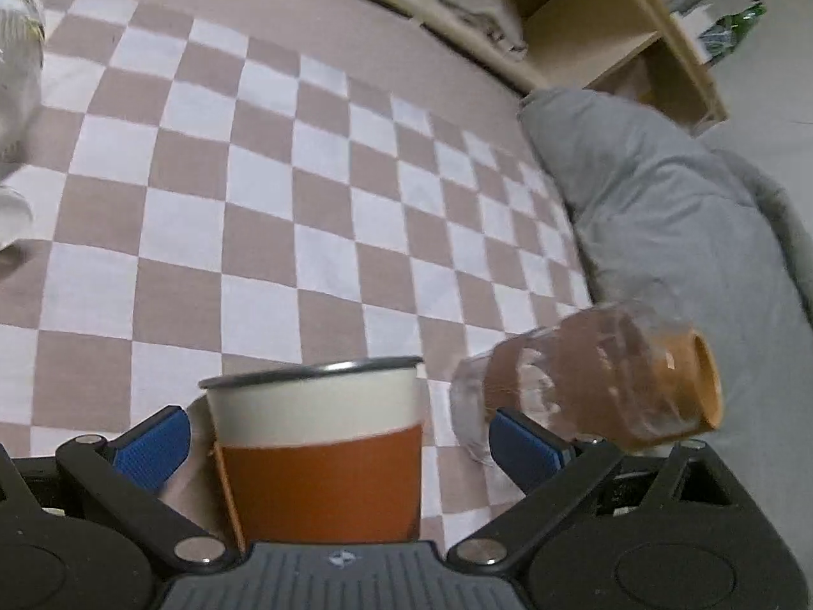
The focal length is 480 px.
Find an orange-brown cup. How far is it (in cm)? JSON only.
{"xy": [318, 449], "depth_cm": 13.0}
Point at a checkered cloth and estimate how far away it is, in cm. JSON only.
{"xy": [237, 207], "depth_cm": 23.6}
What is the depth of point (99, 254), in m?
0.19
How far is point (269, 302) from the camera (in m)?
0.23
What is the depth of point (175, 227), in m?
0.21
